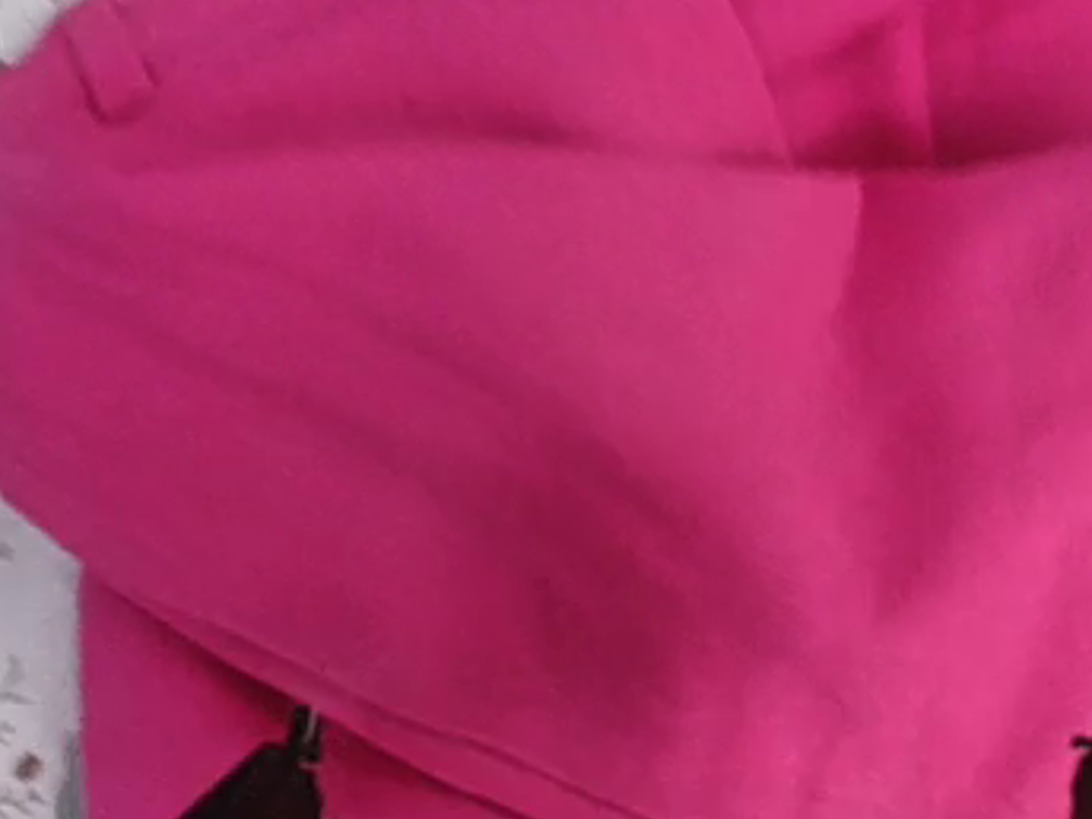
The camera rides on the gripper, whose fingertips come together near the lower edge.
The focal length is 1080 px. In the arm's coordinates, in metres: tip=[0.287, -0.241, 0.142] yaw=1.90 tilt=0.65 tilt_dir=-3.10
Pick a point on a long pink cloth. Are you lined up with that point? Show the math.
Long pink cloth: pixel (868, 360)
Where the gripper would land, going straight down: (613, 685)
Offset right in the image ≈ 0.045 m
Offset up in the image ≈ 0.049 m
Image right, in the arm's axes = (cos(yaw), sin(yaw)) = (cos(1.90), sin(1.90)) = (-0.323, 0.946)
Image up, in the arm's axes = (-sin(yaw), cos(yaw)) = (-0.946, -0.323)
Move = offset right * image right + offset up * image up = 0.045 * (-0.323, 0.946) + 0.049 * (-0.946, -0.323) = (-0.061, 0.027) m
New position = tip + move = (0.287, -0.241) + (-0.061, 0.027) = (0.226, -0.214) m
Distance to move = sqrt((-0.061)^2 + 0.027^2) = 0.067 m
Lined up (within 0.02 m)? 0.067 >= 0.02, so no
